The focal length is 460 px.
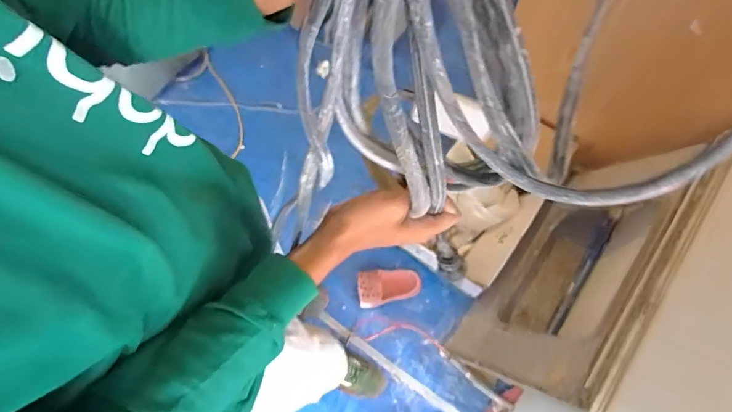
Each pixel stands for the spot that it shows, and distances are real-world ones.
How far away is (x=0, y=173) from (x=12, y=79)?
57mm

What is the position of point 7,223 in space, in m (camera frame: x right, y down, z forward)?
(-0.186, 0.009, 0.238)

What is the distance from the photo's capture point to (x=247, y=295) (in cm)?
39.7

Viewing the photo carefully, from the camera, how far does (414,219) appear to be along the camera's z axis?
0.43 m

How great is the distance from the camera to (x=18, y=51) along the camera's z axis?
0.25m

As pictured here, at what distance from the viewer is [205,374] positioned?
0.36 m

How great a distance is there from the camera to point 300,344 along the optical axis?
637mm

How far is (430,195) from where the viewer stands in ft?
1.24

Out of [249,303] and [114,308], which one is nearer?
[114,308]

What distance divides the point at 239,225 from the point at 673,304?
869 mm

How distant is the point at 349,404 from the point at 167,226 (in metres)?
1.14

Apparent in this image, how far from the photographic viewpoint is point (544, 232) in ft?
4.50

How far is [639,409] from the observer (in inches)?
33.33

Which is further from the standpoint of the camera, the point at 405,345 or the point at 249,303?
the point at 405,345

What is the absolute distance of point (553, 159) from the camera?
1.135 ft

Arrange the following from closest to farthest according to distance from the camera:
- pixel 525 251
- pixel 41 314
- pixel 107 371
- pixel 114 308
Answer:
pixel 41 314
pixel 114 308
pixel 107 371
pixel 525 251

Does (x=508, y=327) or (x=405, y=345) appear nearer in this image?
(x=508, y=327)

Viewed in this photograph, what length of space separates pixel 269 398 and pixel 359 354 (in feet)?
2.62

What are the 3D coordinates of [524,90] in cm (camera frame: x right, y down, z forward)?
(9.1, -6.7, 26.3)

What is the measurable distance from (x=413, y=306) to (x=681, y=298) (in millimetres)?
723

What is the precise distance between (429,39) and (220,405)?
327 millimetres

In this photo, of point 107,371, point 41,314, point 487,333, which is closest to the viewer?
point 41,314

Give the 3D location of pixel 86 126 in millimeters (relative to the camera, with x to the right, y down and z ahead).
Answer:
(-190, -54, 310)
